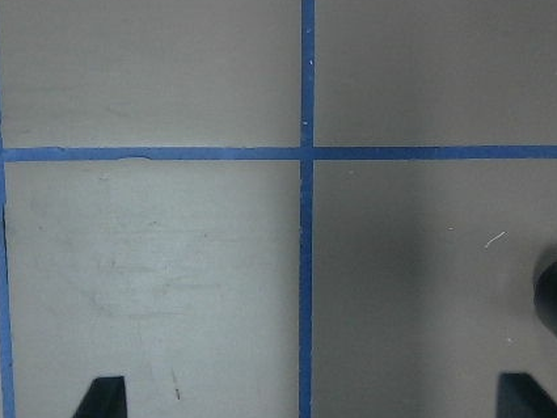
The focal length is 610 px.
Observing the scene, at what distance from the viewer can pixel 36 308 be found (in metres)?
0.484

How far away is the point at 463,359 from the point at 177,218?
0.828 ft

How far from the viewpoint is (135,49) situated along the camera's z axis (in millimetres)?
450

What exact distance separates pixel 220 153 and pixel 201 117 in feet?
0.104

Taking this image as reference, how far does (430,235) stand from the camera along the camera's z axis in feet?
1.564

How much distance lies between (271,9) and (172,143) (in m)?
0.126

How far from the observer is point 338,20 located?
448 millimetres

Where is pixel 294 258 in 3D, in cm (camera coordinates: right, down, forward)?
(1.2, 3.9, 47.9)

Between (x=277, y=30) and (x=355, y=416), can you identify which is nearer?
(x=277, y=30)

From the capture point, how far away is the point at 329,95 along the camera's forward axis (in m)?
0.457

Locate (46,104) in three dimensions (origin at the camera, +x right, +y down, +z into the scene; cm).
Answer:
(-17.8, -8.0, 45.6)

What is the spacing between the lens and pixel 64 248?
1.560ft

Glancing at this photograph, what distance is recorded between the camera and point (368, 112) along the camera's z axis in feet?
1.509

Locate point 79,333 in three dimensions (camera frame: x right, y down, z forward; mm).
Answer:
(-159, 99, 488)

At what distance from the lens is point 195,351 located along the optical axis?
49.1 centimetres

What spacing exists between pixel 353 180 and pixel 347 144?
2.8cm

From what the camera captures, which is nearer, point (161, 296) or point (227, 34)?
point (227, 34)

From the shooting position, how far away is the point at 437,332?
1.607 feet

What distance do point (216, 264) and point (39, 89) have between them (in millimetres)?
191

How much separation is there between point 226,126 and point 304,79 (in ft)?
0.229
